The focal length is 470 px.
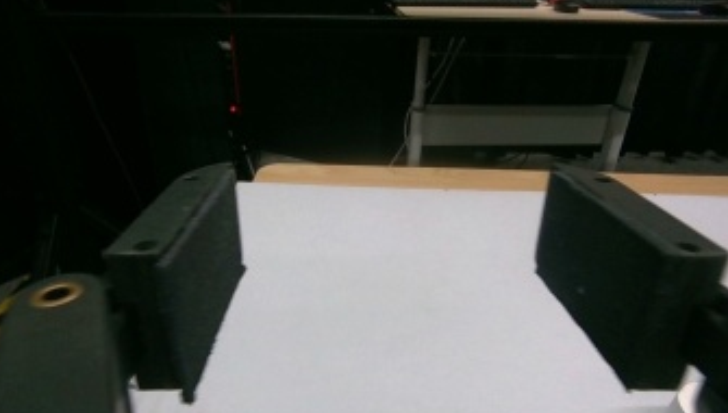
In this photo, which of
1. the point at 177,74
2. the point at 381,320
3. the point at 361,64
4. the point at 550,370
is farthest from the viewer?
the point at 361,64

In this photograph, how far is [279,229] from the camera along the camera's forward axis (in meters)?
0.391

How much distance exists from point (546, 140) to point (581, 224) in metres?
1.952

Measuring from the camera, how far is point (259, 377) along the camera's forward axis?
247mm

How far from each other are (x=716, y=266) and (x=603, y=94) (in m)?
2.295

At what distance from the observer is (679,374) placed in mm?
83

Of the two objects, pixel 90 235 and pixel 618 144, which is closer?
pixel 90 235

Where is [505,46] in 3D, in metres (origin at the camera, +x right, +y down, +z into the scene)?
(0.600, -0.679, 2.028)

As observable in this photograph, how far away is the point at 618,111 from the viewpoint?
1773 millimetres

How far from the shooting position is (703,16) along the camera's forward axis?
1.233m

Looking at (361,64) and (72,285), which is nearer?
(72,285)

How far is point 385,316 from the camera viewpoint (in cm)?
29.4

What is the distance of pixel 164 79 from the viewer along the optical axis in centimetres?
125.0

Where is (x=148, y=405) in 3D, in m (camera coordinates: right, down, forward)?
(-0.106, 0.098, 0.227)

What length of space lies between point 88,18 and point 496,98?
1.625 m

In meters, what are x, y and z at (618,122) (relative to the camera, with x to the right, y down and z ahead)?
(0.955, -0.314, 1.788)

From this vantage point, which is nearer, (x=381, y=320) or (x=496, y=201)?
(x=381, y=320)

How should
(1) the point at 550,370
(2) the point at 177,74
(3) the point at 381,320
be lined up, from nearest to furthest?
(1) the point at 550,370 < (3) the point at 381,320 < (2) the point at 177,74

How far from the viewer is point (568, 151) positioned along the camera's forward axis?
2.143 m

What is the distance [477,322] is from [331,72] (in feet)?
5.474

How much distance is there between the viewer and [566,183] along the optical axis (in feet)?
0.338

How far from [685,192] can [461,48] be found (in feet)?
5.491

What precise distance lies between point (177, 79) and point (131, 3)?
0.221 meters
